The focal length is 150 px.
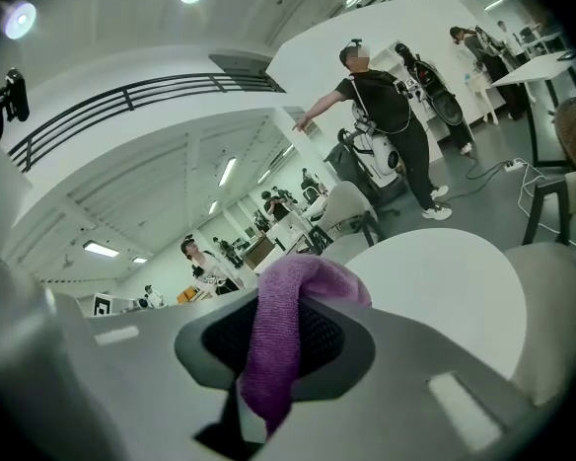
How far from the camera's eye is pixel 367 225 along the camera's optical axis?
0.773m

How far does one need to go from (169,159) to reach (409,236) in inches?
110.80

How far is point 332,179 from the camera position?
2.421 metres

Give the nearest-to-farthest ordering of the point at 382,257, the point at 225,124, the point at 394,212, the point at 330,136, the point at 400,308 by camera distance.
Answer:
the point at 400,308, the point at 382,257, the point at 394,212, the point at 225,124, the point at 330,136

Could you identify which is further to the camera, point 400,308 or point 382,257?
point 382,257

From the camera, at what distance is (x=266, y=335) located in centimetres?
7.7

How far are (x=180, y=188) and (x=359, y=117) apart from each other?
3.458 meters

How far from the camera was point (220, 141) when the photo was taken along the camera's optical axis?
8.023 feet

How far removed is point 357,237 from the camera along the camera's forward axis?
1.013 meters

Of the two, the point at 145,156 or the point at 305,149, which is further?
the point at 305,149

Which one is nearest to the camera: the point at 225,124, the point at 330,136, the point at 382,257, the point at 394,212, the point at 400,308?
the point at 400,308

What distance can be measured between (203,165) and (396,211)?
3491mm

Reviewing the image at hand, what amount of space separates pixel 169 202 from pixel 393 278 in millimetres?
4013

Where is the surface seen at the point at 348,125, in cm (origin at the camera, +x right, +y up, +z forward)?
(120.2, 198.6, 239.5)

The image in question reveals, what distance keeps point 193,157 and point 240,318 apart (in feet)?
8.978

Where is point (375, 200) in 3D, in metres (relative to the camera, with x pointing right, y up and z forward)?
(0.951, 0.307, 1.488)

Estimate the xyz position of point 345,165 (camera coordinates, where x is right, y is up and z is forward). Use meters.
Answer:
(0.763, 0.837, 1.785)

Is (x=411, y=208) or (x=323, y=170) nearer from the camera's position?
(x=411, y=208)

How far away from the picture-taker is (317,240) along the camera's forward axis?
1172 mm

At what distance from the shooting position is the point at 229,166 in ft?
9.825

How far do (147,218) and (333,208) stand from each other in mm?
3787

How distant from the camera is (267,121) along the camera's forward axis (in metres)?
2.900

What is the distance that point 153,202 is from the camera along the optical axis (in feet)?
7.645
